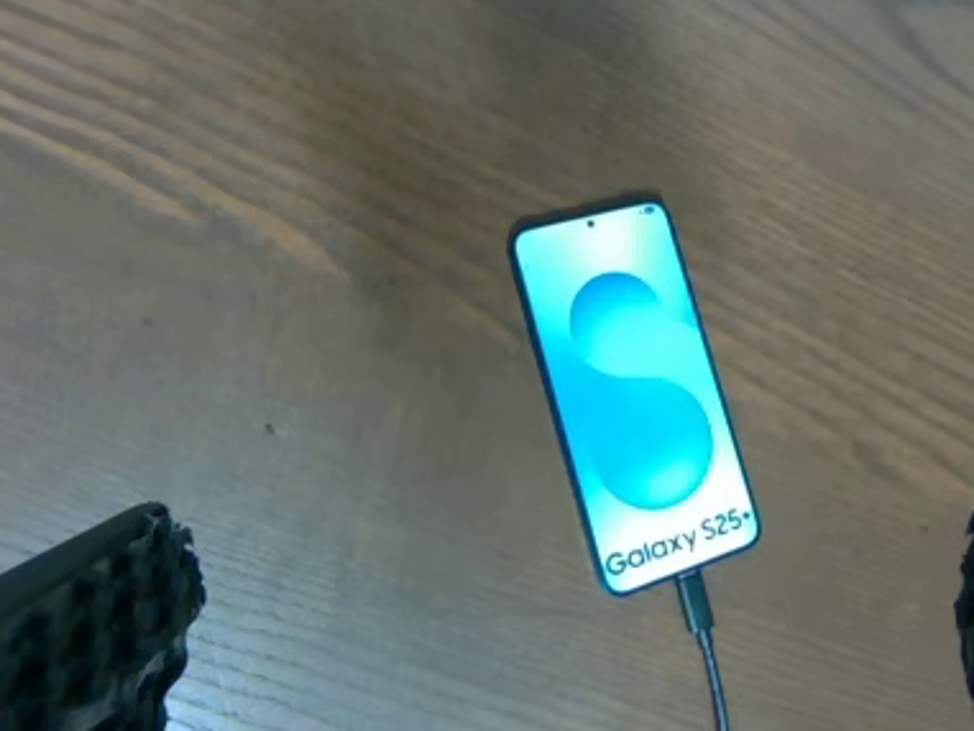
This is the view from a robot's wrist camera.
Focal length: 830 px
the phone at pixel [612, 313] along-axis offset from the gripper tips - 24.5 cm.
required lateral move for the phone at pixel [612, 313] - Right.
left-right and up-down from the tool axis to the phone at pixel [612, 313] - Right by 1.1 cm / down by 10.2 cm.
